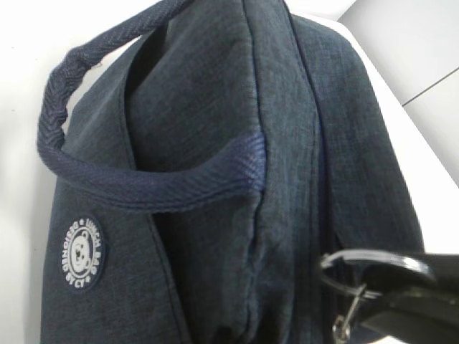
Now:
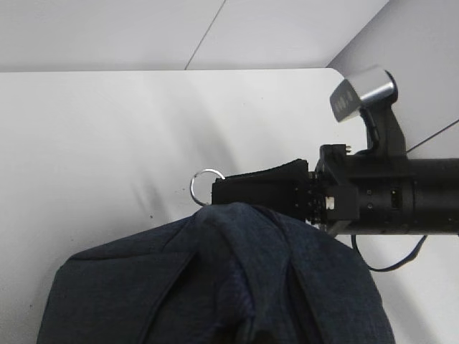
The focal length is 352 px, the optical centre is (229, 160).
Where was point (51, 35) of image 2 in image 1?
out of view
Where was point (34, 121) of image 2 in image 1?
out of view
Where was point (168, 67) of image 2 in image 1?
out of view
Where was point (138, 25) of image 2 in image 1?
out of view
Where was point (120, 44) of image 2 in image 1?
out of view
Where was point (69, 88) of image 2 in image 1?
out of view
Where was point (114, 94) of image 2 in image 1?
out of view
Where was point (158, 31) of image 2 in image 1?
out of view
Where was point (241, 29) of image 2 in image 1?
out of view
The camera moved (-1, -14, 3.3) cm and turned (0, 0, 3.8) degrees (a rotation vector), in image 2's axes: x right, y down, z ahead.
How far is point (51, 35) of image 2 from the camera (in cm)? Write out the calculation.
Match in image 1: out of view, so can't triangulate
Depth ≈ 35.6 cm
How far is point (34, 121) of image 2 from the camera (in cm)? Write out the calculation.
Match in image 1: out of view, so can't triangulate
Depth ≈ 36.6 cm
